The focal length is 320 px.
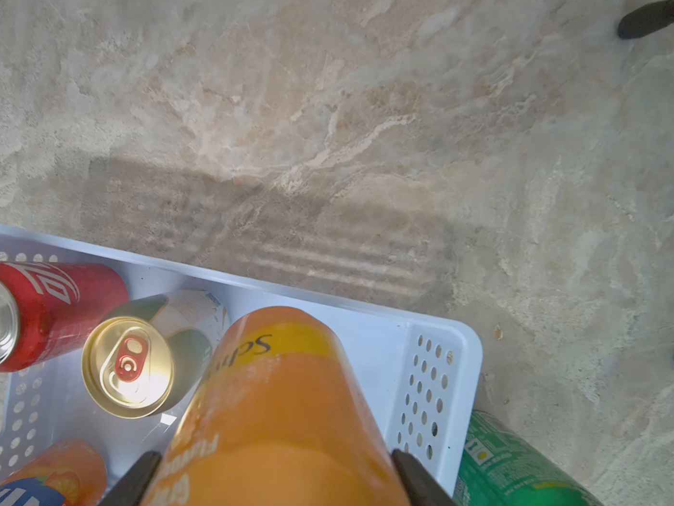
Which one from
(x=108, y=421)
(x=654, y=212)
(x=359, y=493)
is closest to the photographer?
(x=359, y=493)

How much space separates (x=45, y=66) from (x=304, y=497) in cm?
39.7

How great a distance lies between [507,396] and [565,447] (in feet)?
0.197

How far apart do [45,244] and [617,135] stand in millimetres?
432

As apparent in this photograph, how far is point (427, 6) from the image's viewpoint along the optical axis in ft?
0.980

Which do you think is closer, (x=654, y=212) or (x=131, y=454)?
(x=131, y=454)

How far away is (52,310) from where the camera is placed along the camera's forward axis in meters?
0.172

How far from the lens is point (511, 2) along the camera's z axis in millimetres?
304

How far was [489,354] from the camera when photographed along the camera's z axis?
0.295 metres

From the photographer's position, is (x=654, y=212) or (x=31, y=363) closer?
(x=31, y=363)

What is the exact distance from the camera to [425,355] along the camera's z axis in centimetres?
25.1

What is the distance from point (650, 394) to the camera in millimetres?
304

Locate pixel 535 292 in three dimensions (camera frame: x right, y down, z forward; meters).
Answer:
(0.156, 0.032, 0.298)

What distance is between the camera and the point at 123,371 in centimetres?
15.7

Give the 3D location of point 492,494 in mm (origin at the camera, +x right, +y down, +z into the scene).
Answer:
(90, 134, 203)

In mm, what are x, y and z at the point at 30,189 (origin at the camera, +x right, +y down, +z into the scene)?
(-291, -58, 263)

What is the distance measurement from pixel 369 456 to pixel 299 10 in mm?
322

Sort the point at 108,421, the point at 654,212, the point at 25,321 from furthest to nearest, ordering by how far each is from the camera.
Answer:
the point at 654,212 → the point at 108,421 → the point at 25,321

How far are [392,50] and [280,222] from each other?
0.161 meters

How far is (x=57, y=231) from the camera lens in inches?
10.41

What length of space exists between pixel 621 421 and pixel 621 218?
0.496ft

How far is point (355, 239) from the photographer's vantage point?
287 millimetres
